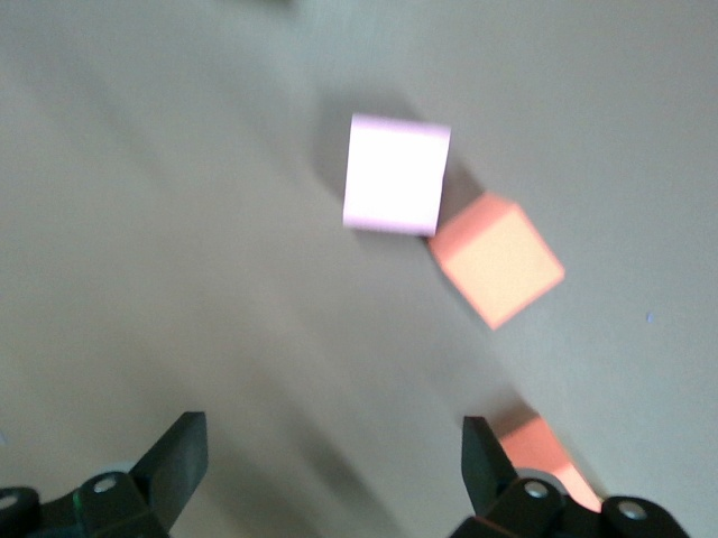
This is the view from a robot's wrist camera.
Would a gripper nudging the orange block at (489, 249) straight to the image's vertical midline push it right or left? Answer: left
If the picture were mirrored top-to-bottom, would the pink block at (397, 156) then sit nearer the top edge than the orange block at (489, 249)? Answer: no
To drag the orange block at (489, 249) away from the centre of the photo, which way should it be pulled, left or right? Answer: right
